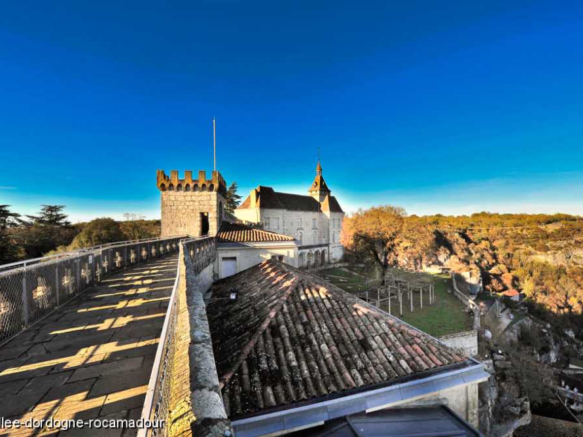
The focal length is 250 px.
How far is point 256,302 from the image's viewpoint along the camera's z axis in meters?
8.55

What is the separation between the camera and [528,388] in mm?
18064

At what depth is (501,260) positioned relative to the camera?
2462 inches

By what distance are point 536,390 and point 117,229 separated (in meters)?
45.9

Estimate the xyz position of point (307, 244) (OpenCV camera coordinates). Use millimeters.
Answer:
(3061, 4952, 44792)

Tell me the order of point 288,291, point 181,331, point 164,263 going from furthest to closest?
point 164,263 → point 288,291 → point 181,331

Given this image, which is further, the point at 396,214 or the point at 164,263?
the point at 396,214

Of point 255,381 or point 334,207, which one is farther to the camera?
point 334,207

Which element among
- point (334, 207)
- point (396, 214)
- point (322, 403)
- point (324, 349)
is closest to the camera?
point (322, 403)

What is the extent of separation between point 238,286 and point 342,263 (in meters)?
38.2

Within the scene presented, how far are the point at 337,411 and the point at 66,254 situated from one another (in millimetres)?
7687

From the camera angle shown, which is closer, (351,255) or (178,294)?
(178,294)

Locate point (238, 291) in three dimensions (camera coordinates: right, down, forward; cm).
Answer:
(-227, 321, 1088)

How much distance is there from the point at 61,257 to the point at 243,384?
5948 millimetres

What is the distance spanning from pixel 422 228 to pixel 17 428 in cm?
3432

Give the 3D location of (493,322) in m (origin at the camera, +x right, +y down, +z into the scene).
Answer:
(21.69, 11.25, 25.02)

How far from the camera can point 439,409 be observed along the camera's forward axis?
553cm

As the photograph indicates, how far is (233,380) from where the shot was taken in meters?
4.97

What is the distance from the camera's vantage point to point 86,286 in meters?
7.64

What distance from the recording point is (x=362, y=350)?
6.01 meters

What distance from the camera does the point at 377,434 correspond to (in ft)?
14.9

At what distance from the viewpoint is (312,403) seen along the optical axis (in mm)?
4647

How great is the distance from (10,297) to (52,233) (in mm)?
40040
